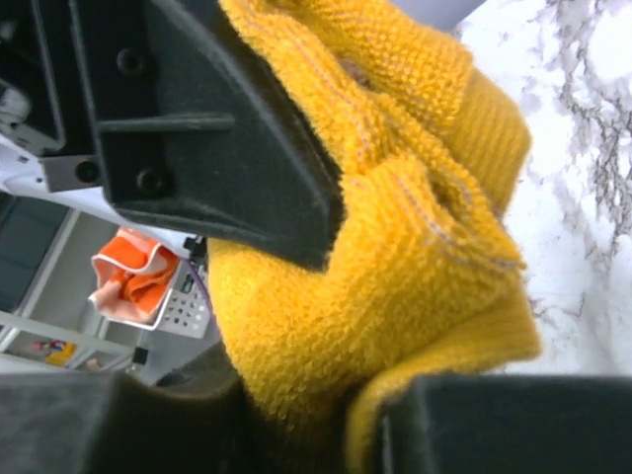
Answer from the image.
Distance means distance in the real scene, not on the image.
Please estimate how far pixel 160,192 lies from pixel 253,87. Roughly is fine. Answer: 54 millimeters.
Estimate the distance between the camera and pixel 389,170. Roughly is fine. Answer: 58 millimeters.
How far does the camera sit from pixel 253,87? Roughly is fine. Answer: 74 millimeters.
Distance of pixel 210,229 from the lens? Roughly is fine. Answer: 94 millimeters.
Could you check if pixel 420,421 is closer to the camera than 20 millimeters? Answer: No.
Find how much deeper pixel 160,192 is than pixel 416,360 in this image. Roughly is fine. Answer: 55 millimeters.
